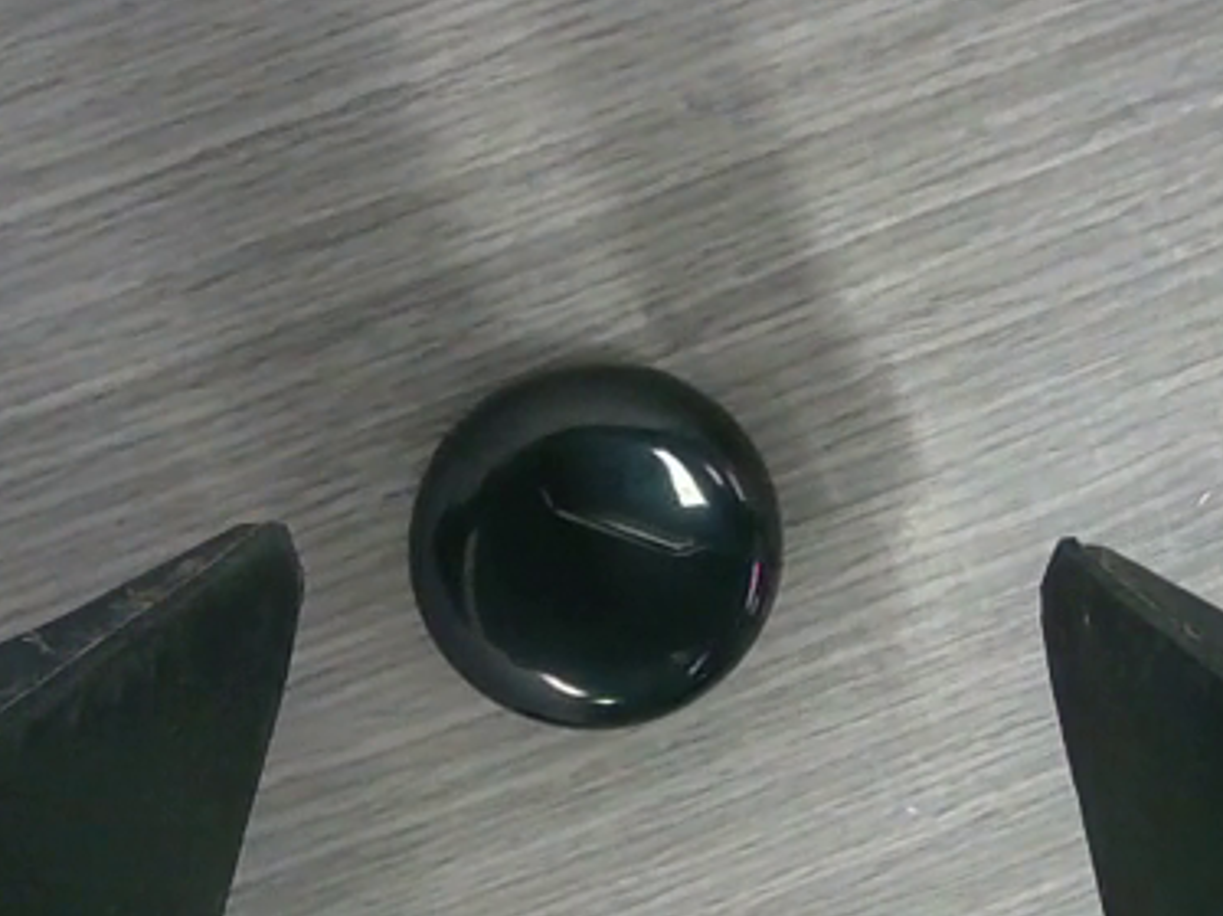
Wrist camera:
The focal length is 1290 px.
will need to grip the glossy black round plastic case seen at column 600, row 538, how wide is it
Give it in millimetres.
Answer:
approx. 47 millimetres
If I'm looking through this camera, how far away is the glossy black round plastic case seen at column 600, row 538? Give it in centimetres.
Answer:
approx. 16.0 centimetres
